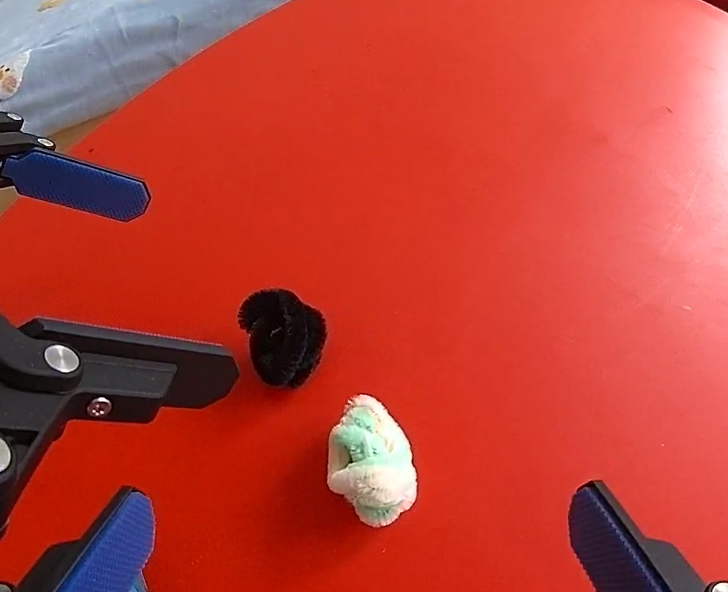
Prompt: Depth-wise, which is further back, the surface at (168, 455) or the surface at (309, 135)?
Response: The surface at (309, 135).

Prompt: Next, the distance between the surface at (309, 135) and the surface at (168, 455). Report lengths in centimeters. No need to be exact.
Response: About 17 cm.

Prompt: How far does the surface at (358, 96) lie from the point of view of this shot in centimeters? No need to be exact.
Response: About 26 cm.

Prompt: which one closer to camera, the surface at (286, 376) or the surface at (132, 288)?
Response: The surface at (286, 376).

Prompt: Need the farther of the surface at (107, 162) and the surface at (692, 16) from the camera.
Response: The surface at (692, 16).

